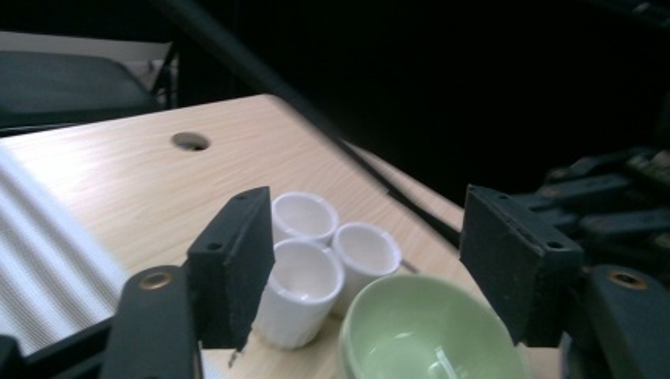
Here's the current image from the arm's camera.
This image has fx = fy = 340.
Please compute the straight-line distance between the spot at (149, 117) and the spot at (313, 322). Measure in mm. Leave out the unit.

392

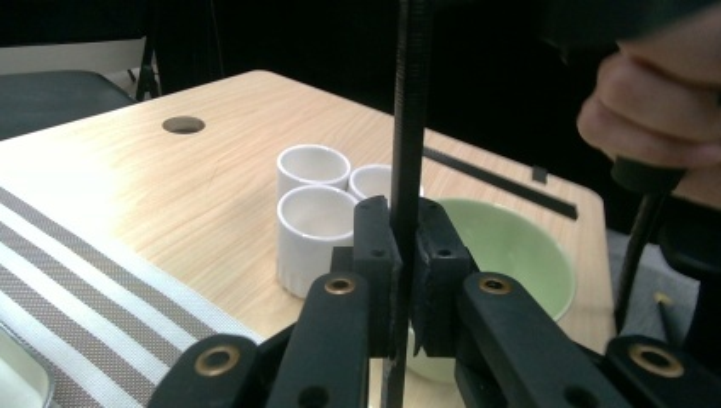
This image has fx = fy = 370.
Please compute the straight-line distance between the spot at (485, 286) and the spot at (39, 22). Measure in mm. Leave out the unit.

983

